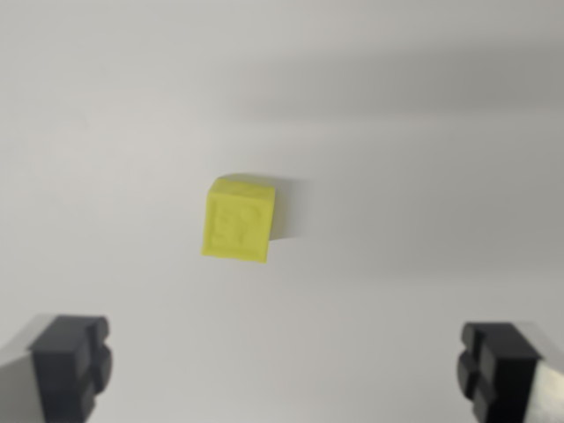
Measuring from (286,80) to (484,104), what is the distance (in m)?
0.171

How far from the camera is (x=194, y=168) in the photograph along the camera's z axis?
39.8 centimetres

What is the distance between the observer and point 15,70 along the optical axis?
37.6cm

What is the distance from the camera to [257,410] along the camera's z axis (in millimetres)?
464

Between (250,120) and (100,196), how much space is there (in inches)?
6.03

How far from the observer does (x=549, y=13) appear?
369 millimetres

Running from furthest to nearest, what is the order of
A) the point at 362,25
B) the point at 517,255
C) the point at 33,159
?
the point at 517,255 → the point at 33,159 → the point at 362,25

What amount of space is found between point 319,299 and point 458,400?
18.4cm

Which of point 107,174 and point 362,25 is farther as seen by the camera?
point 107,174

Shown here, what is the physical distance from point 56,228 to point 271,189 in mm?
202

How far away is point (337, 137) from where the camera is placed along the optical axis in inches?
15.45

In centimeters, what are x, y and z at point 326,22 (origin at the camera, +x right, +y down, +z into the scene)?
(3.1, -15.7, 36.9)

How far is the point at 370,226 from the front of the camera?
41.4cm

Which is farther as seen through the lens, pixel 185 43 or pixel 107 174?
pixel 107 174

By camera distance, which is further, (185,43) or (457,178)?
(457,178)

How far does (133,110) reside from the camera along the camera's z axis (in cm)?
38.5

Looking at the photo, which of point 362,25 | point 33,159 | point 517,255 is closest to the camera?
point 362,25

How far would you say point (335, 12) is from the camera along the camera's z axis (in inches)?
14.44

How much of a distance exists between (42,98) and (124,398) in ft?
0.986

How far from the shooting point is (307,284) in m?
0.428

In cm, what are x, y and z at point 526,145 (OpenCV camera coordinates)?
(20.9, -5.9, 39.6)

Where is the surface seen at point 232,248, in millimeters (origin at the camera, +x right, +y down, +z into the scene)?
(-46, 30, 364)

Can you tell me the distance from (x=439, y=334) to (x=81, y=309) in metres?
0.350
